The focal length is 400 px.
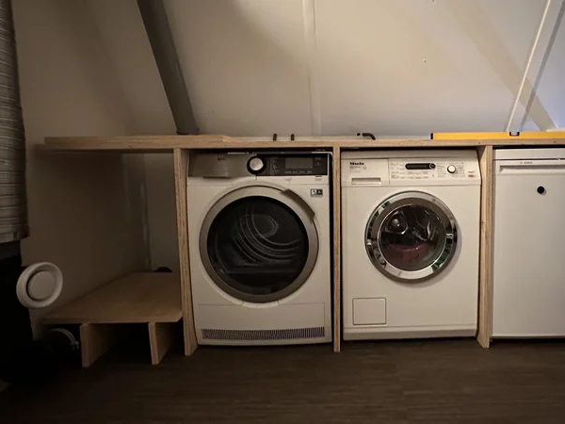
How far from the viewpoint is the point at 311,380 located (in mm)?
1537

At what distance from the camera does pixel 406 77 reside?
2228 mm

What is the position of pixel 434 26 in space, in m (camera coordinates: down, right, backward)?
(-0.94, 0.78, -2.01)

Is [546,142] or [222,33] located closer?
[546,142]

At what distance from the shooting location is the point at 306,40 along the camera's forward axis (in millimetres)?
2104

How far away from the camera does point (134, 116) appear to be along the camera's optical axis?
2523mm

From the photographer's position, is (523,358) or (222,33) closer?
(523,358)

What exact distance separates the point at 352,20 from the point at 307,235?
1.12 meters

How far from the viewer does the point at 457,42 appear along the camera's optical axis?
206 centimetres

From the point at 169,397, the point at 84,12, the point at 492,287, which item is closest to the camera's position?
the point at 169,397

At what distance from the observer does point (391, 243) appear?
1.79 meters

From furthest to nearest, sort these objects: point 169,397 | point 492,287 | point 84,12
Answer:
1. point 84,12
2. point 492,287
3. point 169,397

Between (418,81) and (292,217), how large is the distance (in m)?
1.16

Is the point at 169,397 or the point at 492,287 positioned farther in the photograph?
the point at 492,287

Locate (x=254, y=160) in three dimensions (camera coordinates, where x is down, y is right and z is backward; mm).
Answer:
(-224, -119, -1746)

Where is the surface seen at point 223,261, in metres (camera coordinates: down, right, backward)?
(0.22, -0.26, -1.80)

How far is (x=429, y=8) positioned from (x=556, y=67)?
813mm

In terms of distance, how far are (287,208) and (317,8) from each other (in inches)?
40.4

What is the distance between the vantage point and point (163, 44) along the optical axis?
2087mm

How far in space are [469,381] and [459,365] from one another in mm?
123

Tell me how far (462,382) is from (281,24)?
1832 mm

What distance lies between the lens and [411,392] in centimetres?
142

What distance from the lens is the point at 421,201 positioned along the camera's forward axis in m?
1.73
